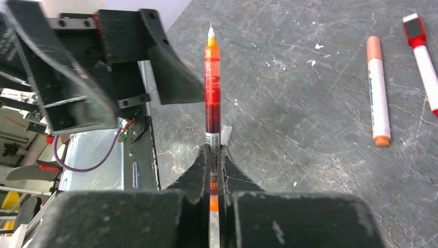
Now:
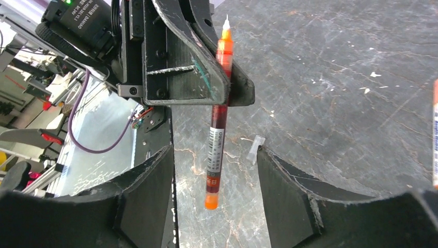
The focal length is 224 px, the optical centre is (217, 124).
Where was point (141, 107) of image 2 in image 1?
[125, 121]
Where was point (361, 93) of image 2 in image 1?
[309, 66]
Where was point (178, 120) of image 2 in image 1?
[158, 126]
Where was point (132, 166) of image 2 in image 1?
[122, 179]
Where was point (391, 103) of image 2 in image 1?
[334, 69]
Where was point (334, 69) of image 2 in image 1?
[285, 49]
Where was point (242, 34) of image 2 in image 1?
[205, 33]
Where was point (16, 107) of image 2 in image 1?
[21, 146]
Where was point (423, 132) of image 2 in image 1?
[362, 90]
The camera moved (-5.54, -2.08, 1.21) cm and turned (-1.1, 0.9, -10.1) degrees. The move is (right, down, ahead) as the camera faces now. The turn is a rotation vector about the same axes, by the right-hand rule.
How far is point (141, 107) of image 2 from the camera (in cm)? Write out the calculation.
In image 1: (125, 121)
Lens distortion: small
With the camera's turn undone = (125, 121) rotated by (1.1, -0.9, 10.1) degrees = (123, 100)
Parallax in x = 123 − 141 = -18 px
Pixels from centre = 123 − 217 = -94 px
Depth = (focal length × move right − pixels from centre × move ahead) / parallax = (224 × (-5.54) − (-94) × 1.21) / (-18) = (-1240.96 − (-113.74)) / (-18) = -1127.22 / (-18) = 62.6 cm
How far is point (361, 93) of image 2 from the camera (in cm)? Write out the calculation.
In image 1: (309, 66)
Lens distortion: small
With the camera's turn undone = (309, 66) rotated by (1.1, -0.9, 10.1) degrees = (314, 79)
Parallax in x = 314 − 361 = -47 px
Pixels from centre = 314 − 217 = 97 px
Depth = (focal length × move right − pixels from centre × move ahead) / parallax = (224 × (-5.54) − 97 × 1.21) / (-47) = (-1240.96 − 117.37) / (-47) = -1358.33 / (-47) = 28.9 cm
